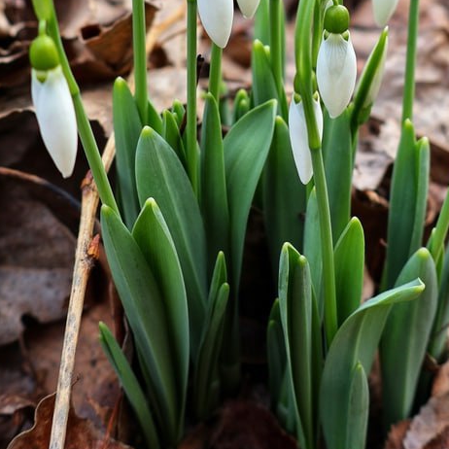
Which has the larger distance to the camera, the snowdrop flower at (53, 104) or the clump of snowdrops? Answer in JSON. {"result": "clump of snowdrops"}
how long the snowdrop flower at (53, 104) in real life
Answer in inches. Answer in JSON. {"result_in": 0.9}
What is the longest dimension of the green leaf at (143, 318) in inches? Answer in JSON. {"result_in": 1.8}
